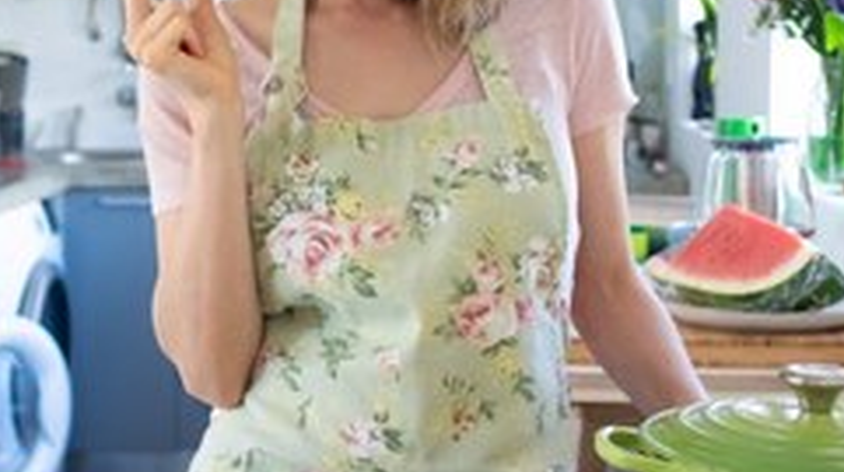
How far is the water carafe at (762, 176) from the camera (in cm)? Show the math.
Opposite edges: (694, 195), (815, 217)
True size ~ 19.2 cm
Apparent size = sqrt((815 - 694)**2 + (217 - 195)**2) = 123 px
Focal length ~ 1750 px
Distance from the camera = focal length * true size / apparent size = 1750 * 19.2 / 123 = 273.2 cm
